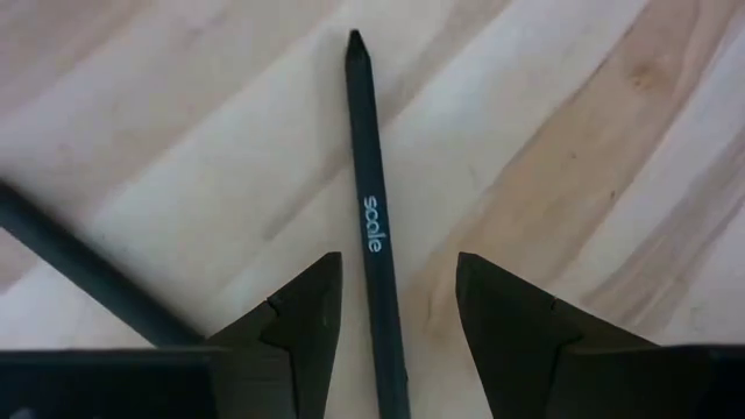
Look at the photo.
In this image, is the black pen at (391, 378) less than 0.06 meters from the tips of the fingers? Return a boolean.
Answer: true
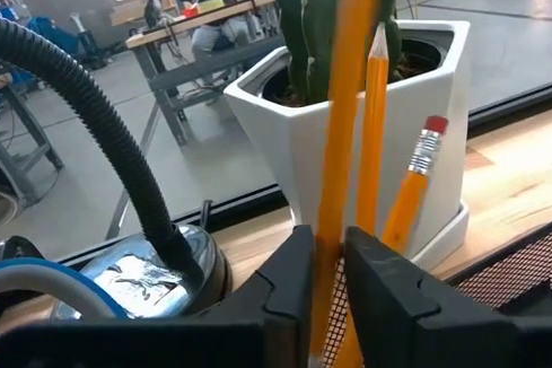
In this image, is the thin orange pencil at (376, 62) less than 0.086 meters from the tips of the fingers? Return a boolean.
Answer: true
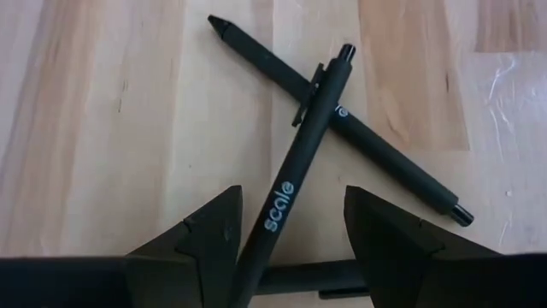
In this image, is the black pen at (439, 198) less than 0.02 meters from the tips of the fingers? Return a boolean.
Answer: false
